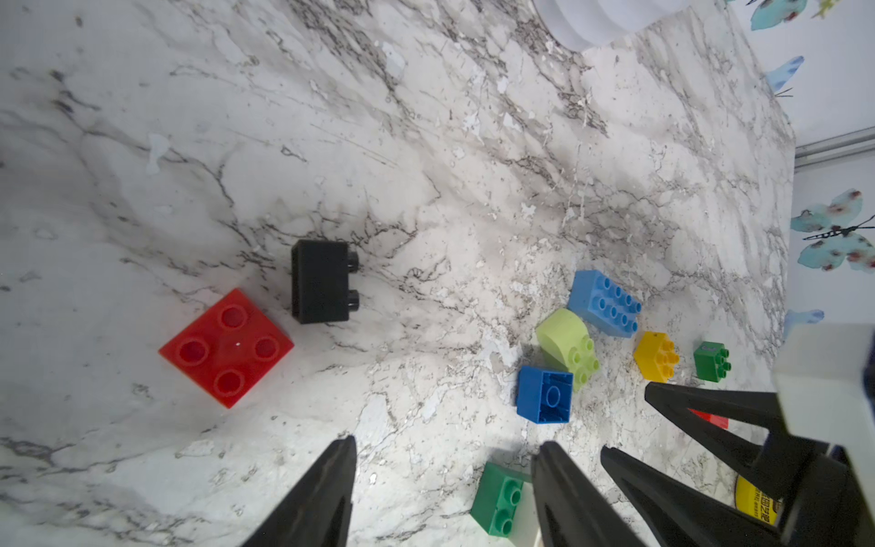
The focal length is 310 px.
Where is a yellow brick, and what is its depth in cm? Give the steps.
Position in the image: (657, 358)
Edge pixels: (648, 379), (665, 333)
Apparent span = √((665 - 648)² + (379 - 333)²) = 49 px
Real span ≈ 4.4 cm
Depth = focal length · real span / apparent span = 310 · 4.4 / 49 = 27.8 cm
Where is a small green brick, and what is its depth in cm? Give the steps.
Position in the image: (499, 491)
Edge pixels: (476, 494), (515, 507)
Apparent span = √((515 - 476)² + (507 - 494)²) = 41 px
Real span ≈ 2.4 cm
Depth = focal length · real span / apparent span = 310 · 2.4 / 41 = 18.1 cm
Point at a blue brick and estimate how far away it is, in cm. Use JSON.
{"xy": [545, 386], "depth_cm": 20.9}
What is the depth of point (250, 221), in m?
0.142
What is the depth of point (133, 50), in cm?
12.3
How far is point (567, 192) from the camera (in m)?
0.254
